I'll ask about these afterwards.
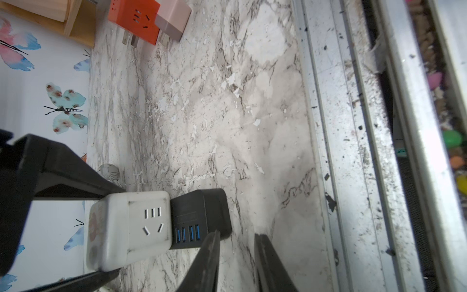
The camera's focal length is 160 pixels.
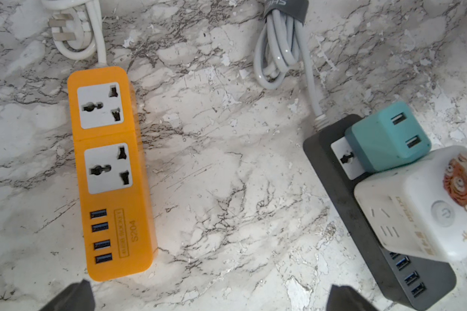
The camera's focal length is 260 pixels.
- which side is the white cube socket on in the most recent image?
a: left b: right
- b
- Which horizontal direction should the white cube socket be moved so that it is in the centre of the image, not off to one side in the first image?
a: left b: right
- b
